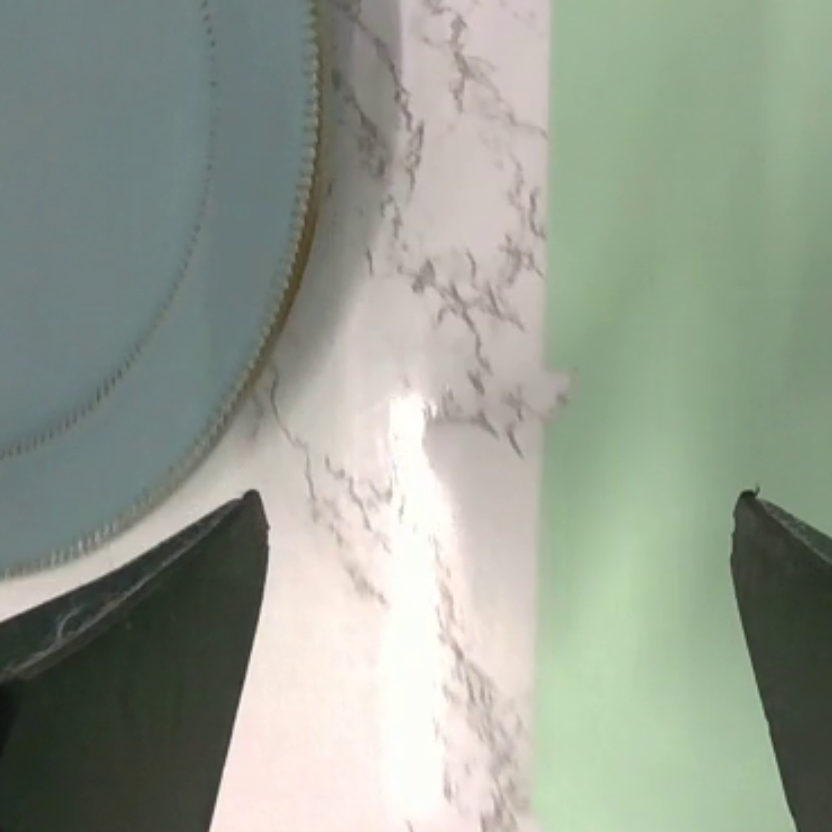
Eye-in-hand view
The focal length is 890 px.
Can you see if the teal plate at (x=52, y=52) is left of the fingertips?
yes
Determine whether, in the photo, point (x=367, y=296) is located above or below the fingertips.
Point (x=367, y=296) appears above the fingertips in the photo.
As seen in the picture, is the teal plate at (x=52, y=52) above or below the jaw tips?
In the picture, the teal plate at (x=52, y=52) is above the jaw tips.
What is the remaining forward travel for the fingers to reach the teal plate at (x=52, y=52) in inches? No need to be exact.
Close to 4 inches.
